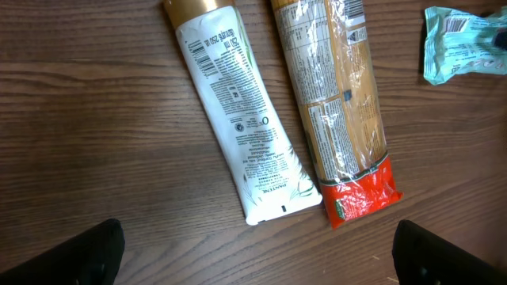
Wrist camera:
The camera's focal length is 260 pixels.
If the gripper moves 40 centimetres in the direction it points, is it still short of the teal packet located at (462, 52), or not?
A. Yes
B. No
B

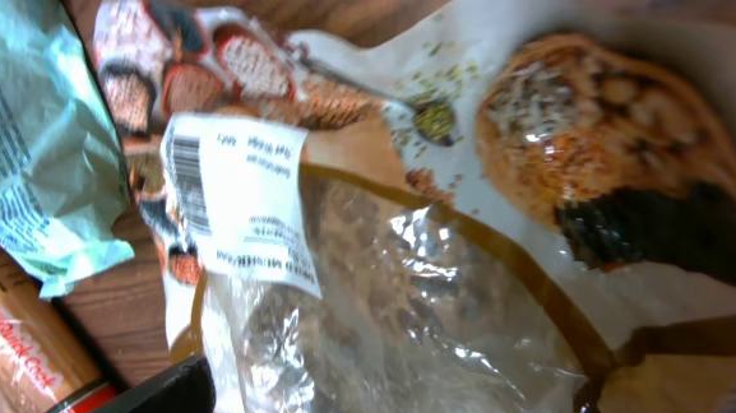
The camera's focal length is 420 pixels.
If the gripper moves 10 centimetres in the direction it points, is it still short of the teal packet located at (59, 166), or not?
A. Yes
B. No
B

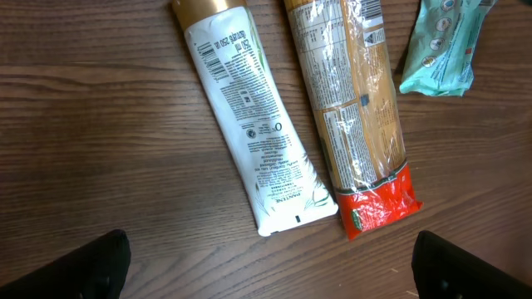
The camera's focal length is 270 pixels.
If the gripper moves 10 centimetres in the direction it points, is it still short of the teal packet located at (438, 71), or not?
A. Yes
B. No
A

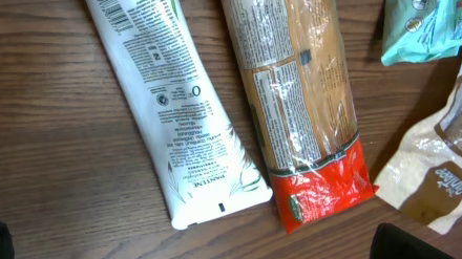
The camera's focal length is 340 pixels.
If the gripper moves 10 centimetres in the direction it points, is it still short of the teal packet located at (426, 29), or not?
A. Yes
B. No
A

